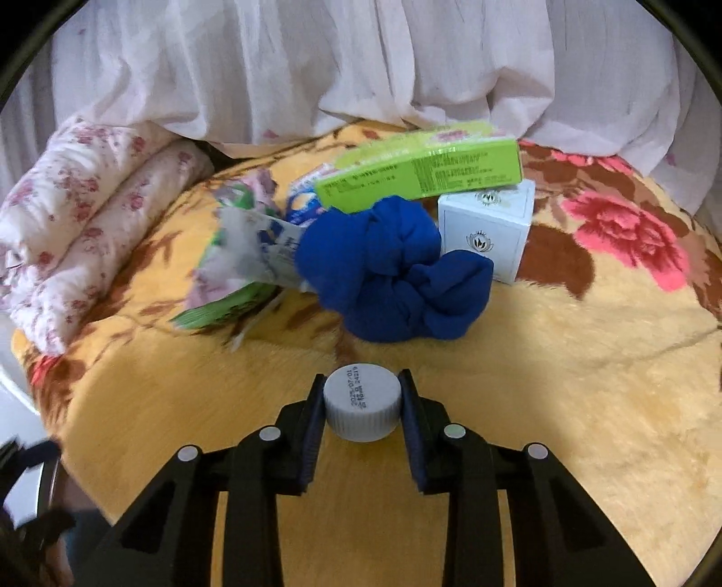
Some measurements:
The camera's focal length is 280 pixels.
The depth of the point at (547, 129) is 32 cm.
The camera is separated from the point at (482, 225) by 16 cm.
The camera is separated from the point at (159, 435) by 13 cm.
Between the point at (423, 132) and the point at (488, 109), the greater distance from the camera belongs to the point at (488, 109).
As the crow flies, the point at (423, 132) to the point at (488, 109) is 34 cm.
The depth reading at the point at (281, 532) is 9 cm.
